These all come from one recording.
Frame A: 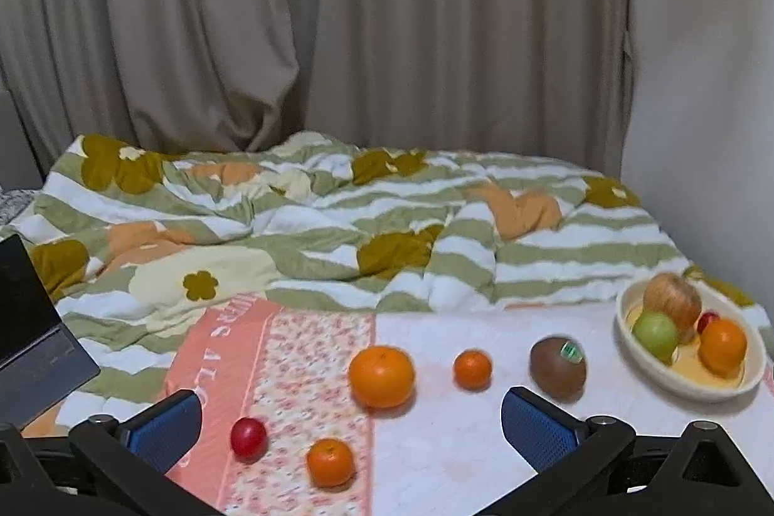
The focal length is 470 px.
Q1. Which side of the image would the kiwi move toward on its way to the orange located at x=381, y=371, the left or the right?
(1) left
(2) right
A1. (1)

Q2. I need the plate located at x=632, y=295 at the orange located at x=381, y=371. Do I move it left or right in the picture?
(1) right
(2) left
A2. (2)

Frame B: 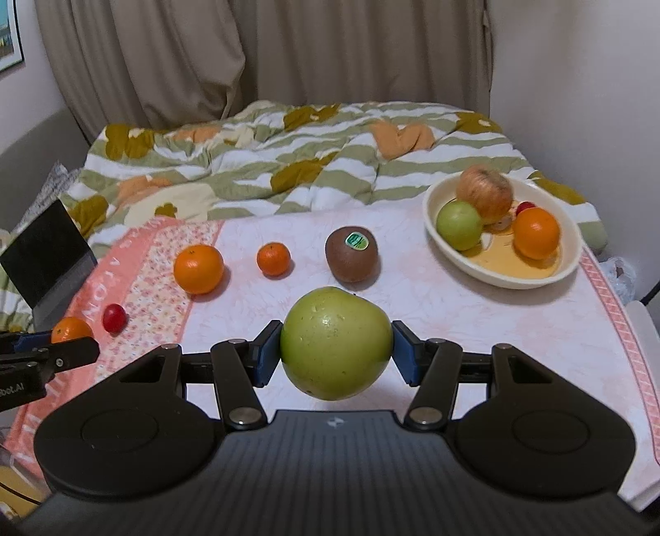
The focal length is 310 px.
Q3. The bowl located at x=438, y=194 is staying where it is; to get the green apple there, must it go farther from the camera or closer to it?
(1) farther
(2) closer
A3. (1)

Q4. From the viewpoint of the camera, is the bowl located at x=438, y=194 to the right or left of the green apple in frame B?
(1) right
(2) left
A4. (1)

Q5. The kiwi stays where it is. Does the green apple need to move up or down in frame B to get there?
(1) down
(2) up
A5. (2)

